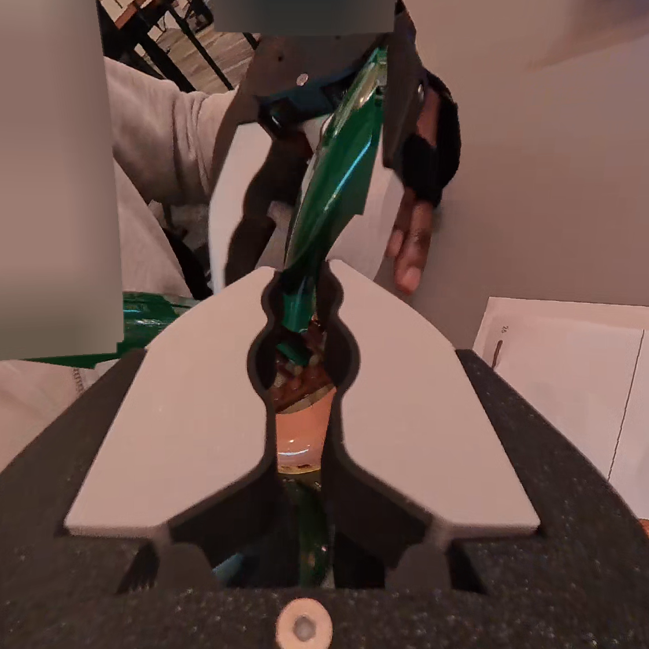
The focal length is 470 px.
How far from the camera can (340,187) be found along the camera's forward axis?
0.125 meters

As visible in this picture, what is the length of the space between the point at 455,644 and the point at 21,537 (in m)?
0.055

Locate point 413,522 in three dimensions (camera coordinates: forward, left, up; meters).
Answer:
(0.066, -0.012, -0.027)

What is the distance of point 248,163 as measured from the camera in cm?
20.6

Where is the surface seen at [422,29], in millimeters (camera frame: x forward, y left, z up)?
(426, -90, 275)

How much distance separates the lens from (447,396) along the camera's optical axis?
0.278 ft

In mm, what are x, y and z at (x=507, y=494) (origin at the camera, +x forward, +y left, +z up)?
(69, -26, -24)

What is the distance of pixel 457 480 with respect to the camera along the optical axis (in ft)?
0.232

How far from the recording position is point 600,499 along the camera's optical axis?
6.9 cm

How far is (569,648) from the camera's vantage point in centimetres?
5.1

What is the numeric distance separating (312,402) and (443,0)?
1.450 ft

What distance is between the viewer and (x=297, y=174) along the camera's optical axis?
217mm

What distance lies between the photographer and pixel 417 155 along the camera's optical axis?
21.2cm

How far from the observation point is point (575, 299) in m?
0.208

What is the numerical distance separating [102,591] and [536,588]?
2.06 inches
